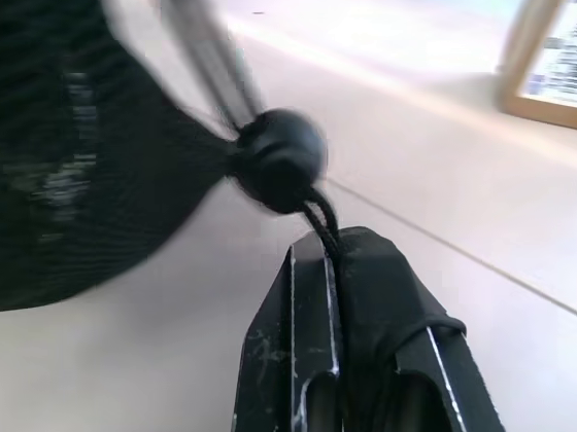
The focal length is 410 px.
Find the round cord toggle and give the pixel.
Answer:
(280, 159)

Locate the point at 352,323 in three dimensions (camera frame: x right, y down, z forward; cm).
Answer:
(1.0, 1.7, 6.2)

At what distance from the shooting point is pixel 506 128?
24.3 cm

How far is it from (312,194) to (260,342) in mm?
31

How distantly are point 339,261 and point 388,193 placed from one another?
116 millimetres

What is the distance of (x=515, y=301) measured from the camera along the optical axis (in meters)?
0.143

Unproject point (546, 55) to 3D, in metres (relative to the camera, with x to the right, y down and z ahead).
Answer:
(0.143, -0.089, 0.224)

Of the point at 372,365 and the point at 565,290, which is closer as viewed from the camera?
the point at 372,365

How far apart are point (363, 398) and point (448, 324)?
0.017m

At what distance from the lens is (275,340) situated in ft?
0.200

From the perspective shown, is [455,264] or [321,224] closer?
[321,224]

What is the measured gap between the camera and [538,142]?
0.766 feet

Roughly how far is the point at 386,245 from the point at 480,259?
0.097 meters

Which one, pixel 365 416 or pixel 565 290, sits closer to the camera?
pixel 365 416

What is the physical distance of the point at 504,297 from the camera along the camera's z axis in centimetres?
14.4

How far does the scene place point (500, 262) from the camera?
15.6 cm

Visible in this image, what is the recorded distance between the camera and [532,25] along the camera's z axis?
0.714 ft

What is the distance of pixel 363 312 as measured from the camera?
63 mm

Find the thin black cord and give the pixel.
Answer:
(324,218)
